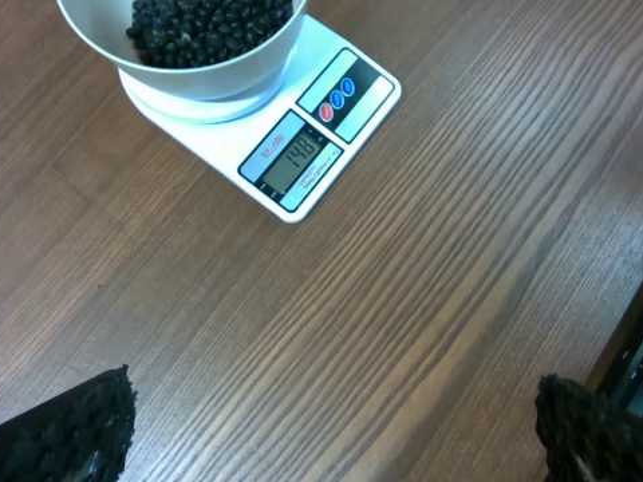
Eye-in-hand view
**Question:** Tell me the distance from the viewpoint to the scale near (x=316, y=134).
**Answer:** 34.4 cm.

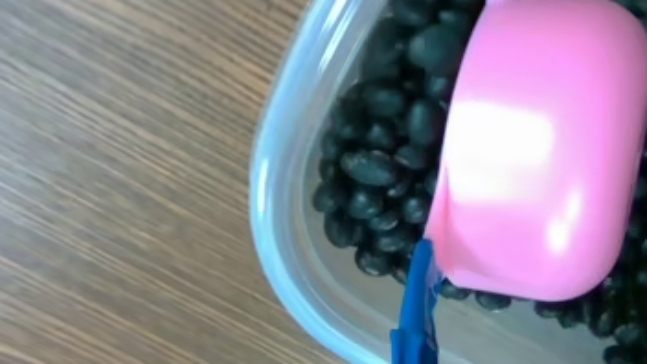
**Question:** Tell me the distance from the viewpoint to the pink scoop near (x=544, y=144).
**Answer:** 12.3 cm.

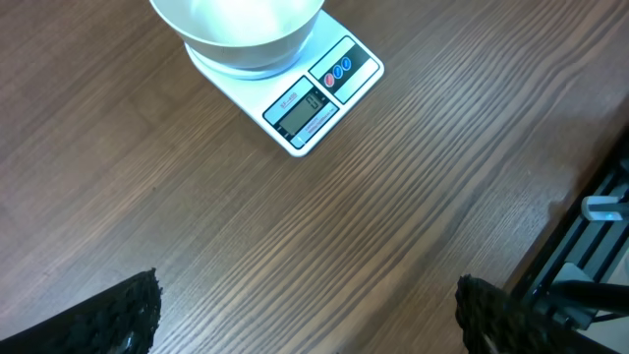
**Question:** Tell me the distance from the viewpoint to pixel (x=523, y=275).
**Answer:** 34.1 cm.

